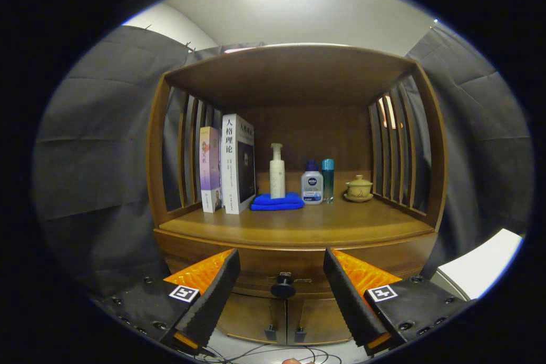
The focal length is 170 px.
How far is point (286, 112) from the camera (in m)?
0.555
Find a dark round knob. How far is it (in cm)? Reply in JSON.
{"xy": [282, 290], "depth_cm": 18.0}
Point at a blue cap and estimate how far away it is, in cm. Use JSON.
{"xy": [329, 164], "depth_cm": 47.0}
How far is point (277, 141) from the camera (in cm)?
57.2
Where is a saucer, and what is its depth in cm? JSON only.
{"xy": [354, 199], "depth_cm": 46.1}
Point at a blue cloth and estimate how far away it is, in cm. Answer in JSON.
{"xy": [291, 202], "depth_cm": 43.2}
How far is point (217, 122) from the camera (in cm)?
52.3
